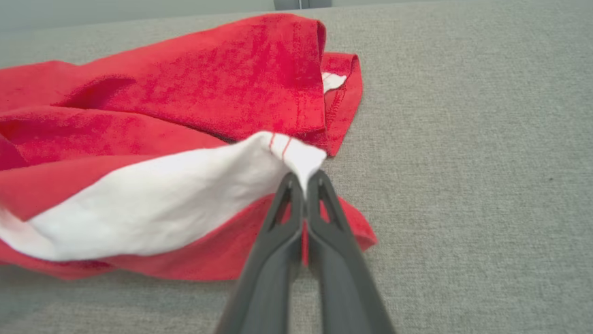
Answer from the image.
Input: Okay, how far behind the spot at pixel (496, 303) does the spot at pixel (75, 67) sit in millimeters? A rough figure will do. Tell me briefly.
Output: Around 33 mm, I think.
Input: Please tell me the depth of the garment near (164, 86) as seen from the camera. [millimeters] A rough figure will do. Tell me briefly.
Output: I'd estimate 202 mm.
Input: For this image, determine the depth of the spot at pixel (564, 24). [millimeters] A rough figure will do. Tell me briefly.
Output: It's about 293 mm away.
Input: Of the spot at pixel (34, 253) and the spot at pixel (236, 32), which sits deeper in the scene? Tell me briefly.
Output: Looks like the spot at pixel (236, 32).
Input: I want to know how far the spot at pixel (592, 246) is from the camera. [millimeters] A rough figure will do. Tell me briefly.
Output: I'd say 182 mm.
Input: Checking: how far is the spot at pixel (164, 73) from my camera right now in millimeters? A rough figure will do. Tell me briefly.
Output: About 200 mm from the camera.
Input: Please give distance of the spot at pixel (75, 67) from the garment near (164, 86). [millimeters] A rough figure will do. Tell me briefly.
Output: Approximately 60 mm.
